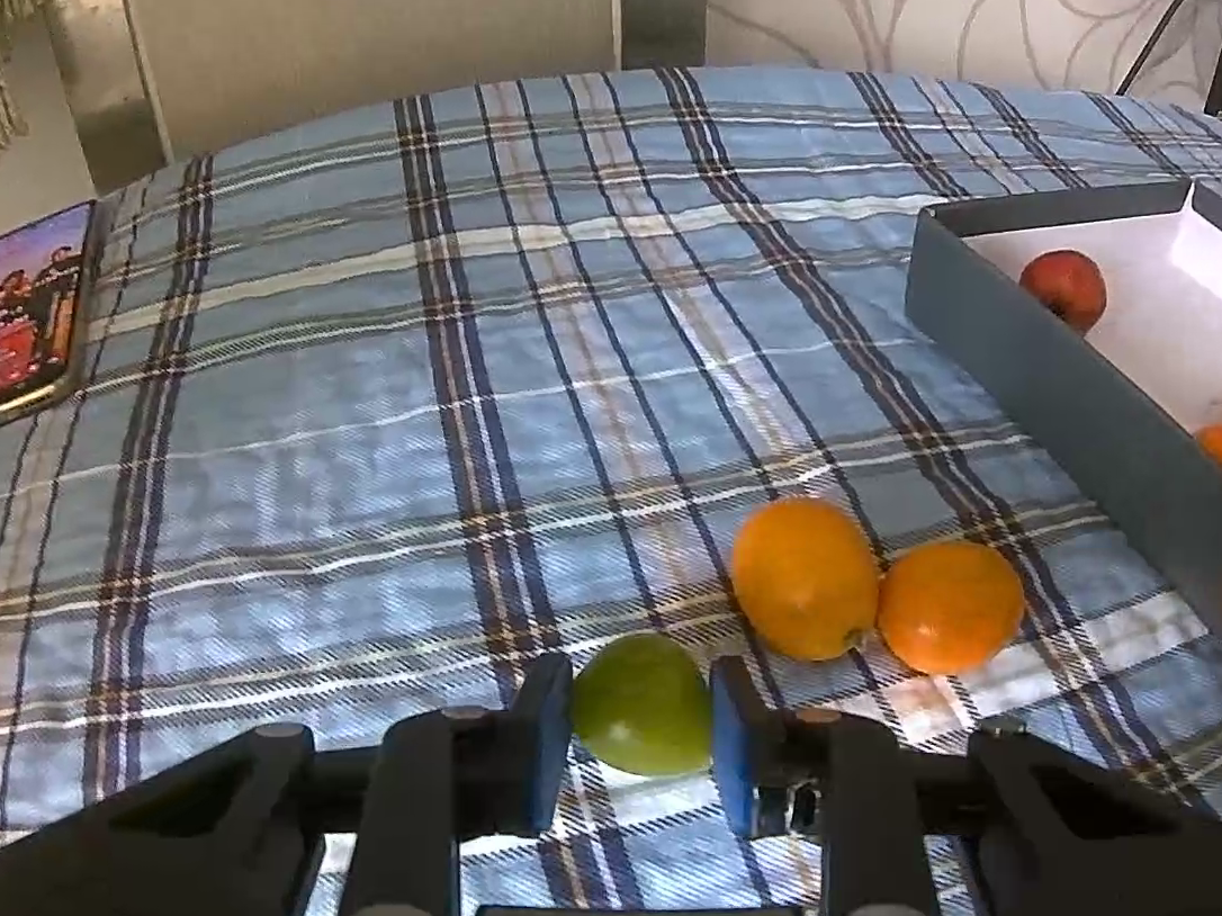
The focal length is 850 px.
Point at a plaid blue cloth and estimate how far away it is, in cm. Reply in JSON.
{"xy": [447, 391], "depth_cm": 25.3}
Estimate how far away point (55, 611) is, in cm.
19.2
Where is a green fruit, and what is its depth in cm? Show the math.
Pixel: (640, 706)
Opposite edges: (641, 634), (641, 774)
Size in pixels = 774 - 634 = 140 px
Physical size ≈ 2.5 cm
Depth = focal length · physical size / size in pixels = 850 · 2.5 / 140 = 15.2 cm
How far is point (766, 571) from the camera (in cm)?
17.9
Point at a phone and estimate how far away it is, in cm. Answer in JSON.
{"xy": [9, 355], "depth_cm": 26.3}
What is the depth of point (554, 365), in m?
0.262
